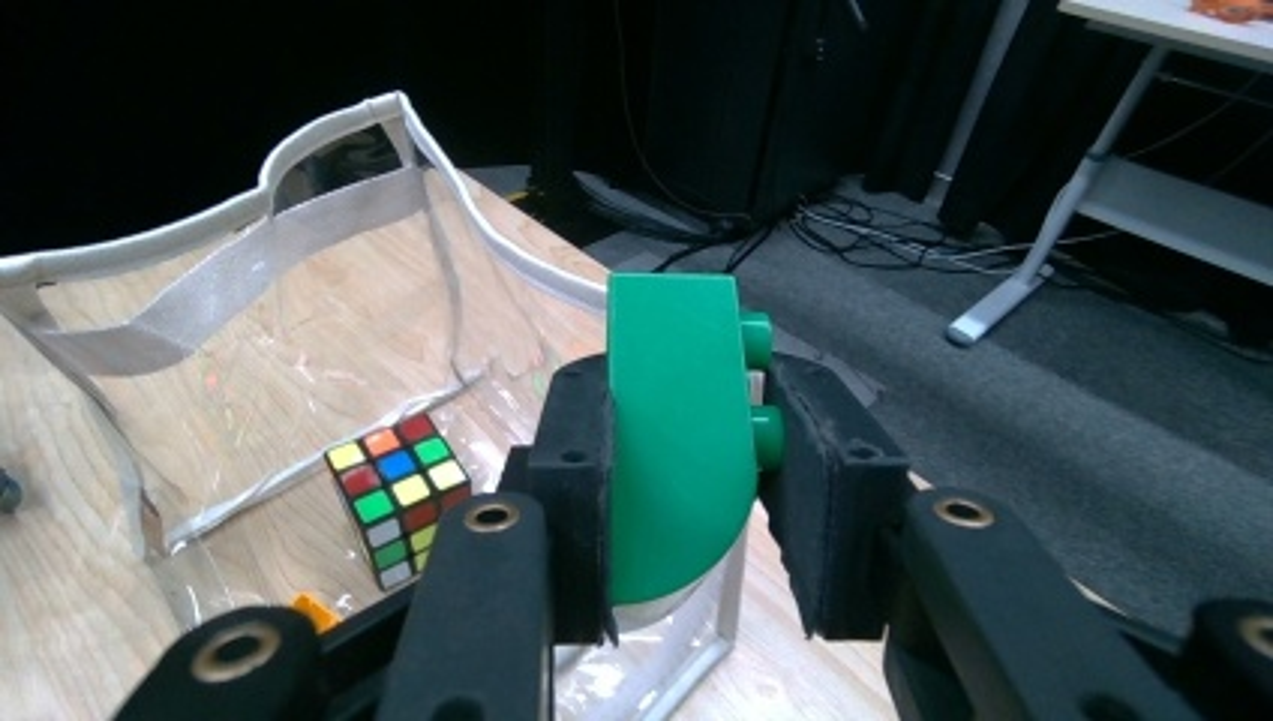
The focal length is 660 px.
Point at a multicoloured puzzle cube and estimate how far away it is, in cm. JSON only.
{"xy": [400, 473], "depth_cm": 32.2}
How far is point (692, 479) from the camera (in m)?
0.089
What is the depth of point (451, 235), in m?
0.361
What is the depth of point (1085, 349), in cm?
159.6
